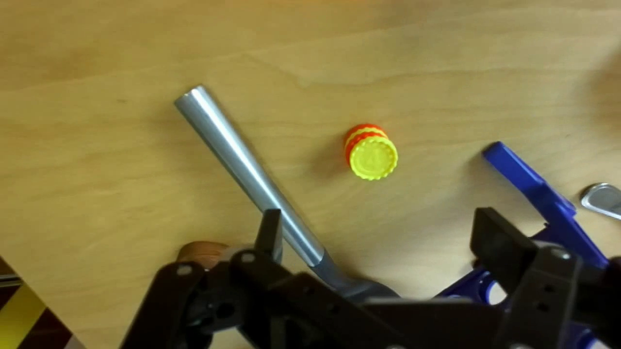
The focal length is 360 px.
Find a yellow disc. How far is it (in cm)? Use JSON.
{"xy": [374, 156], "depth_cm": 22.8}
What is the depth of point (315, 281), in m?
0.096
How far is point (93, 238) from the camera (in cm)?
31.0
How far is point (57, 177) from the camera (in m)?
0.273
